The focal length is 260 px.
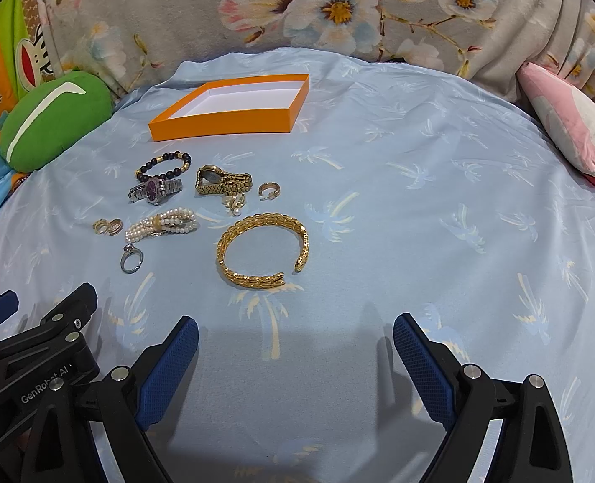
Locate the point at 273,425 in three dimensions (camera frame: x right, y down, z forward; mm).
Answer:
(-11, 83, 96)

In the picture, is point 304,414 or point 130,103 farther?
point 130,103

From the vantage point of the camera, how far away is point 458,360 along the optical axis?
0.354 feet

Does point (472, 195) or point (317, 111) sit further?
point (317, 111)

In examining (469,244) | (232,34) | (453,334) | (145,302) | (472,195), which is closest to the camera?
(453,334)

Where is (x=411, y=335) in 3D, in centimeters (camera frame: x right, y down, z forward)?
(4.6, 3.8, 9.3)

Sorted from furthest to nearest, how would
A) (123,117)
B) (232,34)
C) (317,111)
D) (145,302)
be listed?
(232,34) → (123,117) → (317,111) → (145,302)

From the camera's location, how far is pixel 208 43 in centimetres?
45.4

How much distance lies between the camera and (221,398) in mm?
105

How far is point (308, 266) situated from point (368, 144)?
0.177 meters

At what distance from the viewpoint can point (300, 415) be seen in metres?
0.099

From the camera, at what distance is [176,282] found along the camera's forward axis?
0.152 meters

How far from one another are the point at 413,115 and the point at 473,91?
0.335 meters

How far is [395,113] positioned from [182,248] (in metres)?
0.334

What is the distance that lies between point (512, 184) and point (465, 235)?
150mm

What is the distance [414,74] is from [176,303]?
57.1 cm

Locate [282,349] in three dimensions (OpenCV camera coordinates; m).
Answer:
(-0.008, 0.054, 0.122)

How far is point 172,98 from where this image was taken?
0.453 meters

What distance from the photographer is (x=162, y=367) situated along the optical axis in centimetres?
7.5

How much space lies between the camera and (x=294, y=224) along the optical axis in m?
0.178

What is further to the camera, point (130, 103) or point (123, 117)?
point (130, 103)

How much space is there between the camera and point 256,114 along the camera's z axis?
0.274 metres

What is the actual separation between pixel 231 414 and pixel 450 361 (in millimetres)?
97
